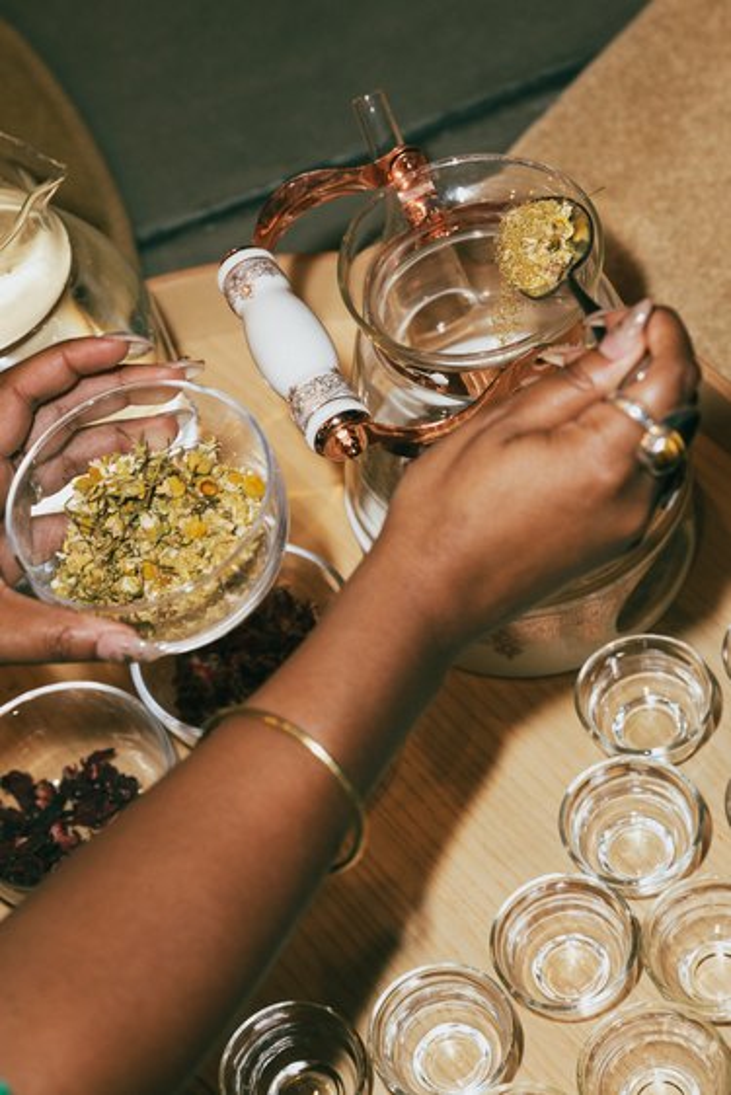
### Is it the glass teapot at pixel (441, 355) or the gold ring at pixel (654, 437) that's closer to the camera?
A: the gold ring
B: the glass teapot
A: the gold ring

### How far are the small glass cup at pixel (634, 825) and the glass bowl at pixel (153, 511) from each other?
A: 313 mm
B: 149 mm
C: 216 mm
C: 216 mm

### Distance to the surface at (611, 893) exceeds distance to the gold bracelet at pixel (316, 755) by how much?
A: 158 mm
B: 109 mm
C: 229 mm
B: 109 mm

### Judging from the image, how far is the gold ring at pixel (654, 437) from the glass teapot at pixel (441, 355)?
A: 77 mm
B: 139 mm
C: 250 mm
B: 139 mm

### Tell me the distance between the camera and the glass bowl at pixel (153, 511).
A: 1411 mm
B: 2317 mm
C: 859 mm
C: 859 mm

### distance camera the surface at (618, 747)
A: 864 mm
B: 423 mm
A: 864 mm

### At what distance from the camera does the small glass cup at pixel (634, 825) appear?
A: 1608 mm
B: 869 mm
B: 869 mm

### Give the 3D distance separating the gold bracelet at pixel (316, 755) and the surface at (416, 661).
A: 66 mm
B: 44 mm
B: 44 mm

